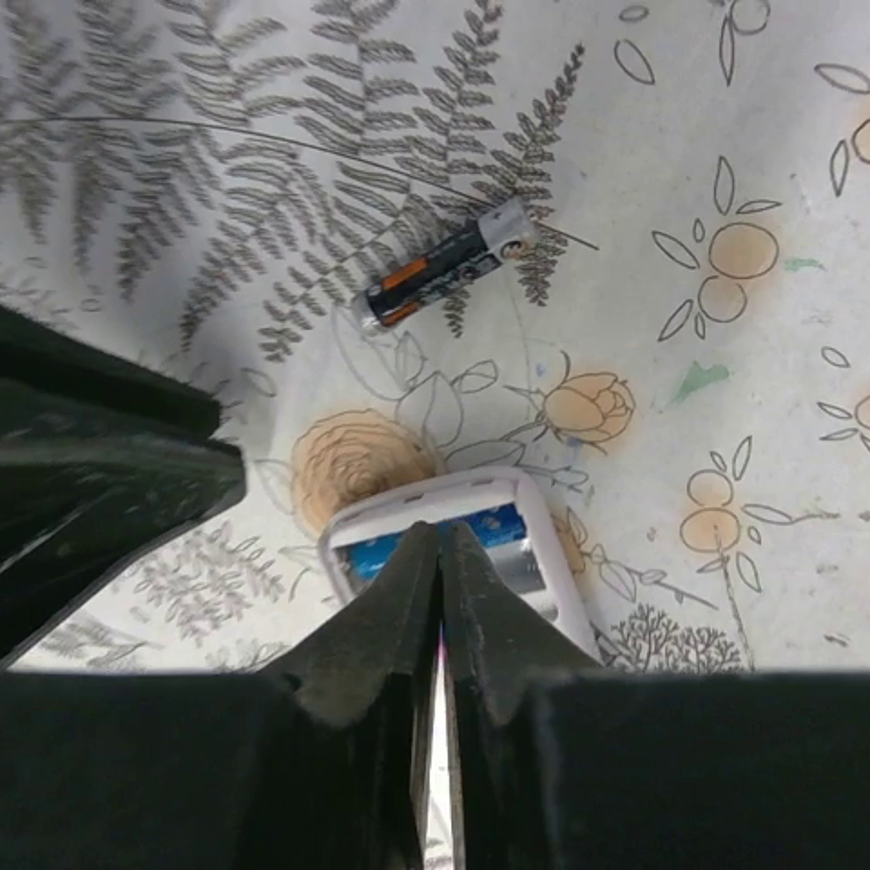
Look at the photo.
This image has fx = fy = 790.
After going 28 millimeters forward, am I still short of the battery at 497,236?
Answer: Yes
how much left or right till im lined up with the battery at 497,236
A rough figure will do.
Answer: Right: 11 millimeters
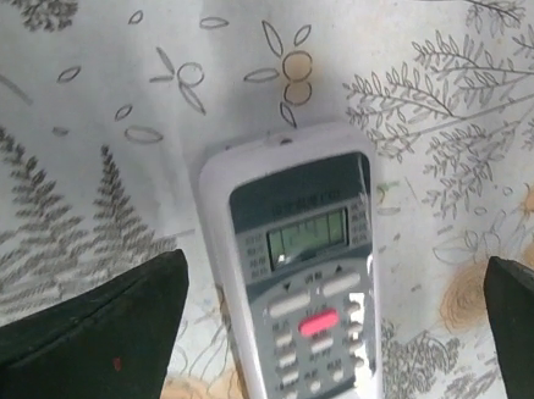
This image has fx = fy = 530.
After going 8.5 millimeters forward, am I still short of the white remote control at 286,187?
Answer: Yes
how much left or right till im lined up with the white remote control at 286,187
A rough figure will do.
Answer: Left: 15 millimeters
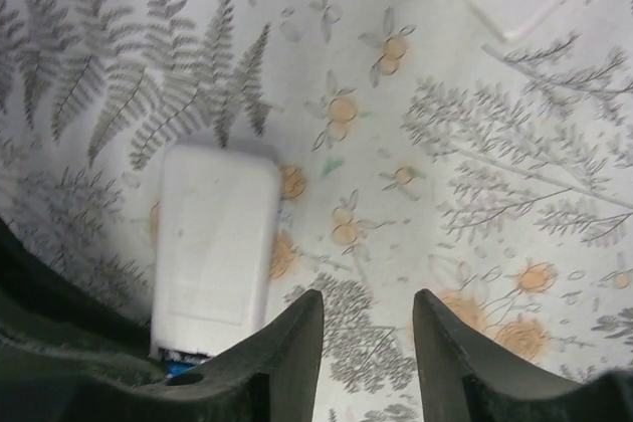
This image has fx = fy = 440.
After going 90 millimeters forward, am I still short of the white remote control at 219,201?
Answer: No
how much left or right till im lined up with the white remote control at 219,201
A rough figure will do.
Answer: Left: 68 millimeters
